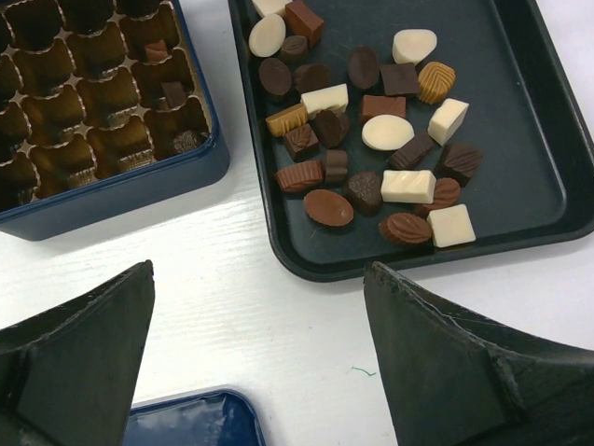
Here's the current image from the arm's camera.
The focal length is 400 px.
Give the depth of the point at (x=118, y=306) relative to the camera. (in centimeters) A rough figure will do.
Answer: about 11 cm
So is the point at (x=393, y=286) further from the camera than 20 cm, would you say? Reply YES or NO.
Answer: NO
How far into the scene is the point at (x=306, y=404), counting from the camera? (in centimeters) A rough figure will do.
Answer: about 28 cm
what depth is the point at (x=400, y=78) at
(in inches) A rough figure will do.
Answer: about 13 in
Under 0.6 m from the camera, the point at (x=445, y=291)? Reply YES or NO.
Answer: YES
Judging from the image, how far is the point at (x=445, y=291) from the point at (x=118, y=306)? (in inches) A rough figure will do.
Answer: about 10 in
